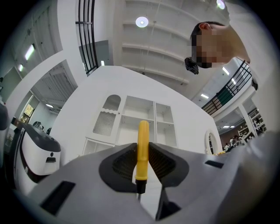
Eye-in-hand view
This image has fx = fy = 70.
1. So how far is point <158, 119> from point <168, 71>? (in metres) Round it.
4.9
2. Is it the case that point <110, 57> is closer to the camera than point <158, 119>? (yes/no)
No.
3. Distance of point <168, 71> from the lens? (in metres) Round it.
4.4
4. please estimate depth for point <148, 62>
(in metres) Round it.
4.0
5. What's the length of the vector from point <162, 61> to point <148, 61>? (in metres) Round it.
0.9
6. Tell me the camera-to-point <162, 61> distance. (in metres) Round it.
3.8
